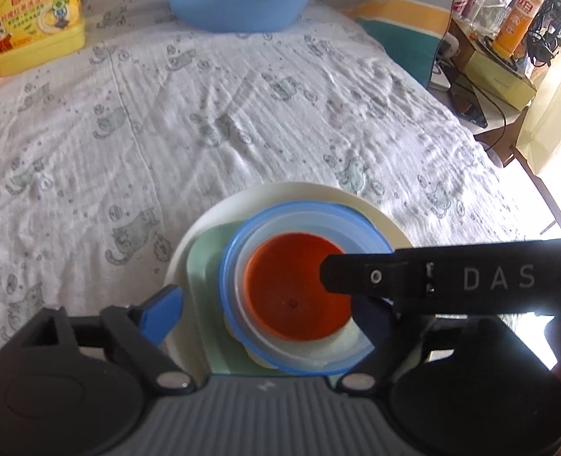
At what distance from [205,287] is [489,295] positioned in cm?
16.7

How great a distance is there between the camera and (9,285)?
17.2 cm

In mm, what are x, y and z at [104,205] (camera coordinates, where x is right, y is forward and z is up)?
(-140, 223, 17)

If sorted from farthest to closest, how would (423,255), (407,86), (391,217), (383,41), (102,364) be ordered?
(383,41), (407,86), (391,217), (423,255), (102,364)

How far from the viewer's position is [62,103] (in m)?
0.265

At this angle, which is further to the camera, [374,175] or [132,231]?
[374,175]

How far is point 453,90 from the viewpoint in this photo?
49.7 cm

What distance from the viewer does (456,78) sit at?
51.4cm

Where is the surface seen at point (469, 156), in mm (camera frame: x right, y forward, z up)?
(244, 346, 88)

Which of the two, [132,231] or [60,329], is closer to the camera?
[60,329]

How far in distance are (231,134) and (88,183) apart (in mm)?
138

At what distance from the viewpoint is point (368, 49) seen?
0.431 m

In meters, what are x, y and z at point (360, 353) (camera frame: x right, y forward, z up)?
(0.043, 0.154, -0.066)

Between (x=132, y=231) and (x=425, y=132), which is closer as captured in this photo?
(x=132, y=231)

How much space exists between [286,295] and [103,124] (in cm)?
24.1

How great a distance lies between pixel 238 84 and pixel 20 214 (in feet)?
0.853

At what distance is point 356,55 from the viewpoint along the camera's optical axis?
409 millimetres

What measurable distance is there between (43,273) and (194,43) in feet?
1.063

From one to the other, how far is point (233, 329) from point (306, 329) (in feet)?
0.129

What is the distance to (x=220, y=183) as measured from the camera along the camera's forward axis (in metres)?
0.251

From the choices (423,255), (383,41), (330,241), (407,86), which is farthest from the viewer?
(383,41)

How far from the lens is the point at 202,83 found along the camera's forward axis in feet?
1.028

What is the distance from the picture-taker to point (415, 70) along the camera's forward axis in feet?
1.565
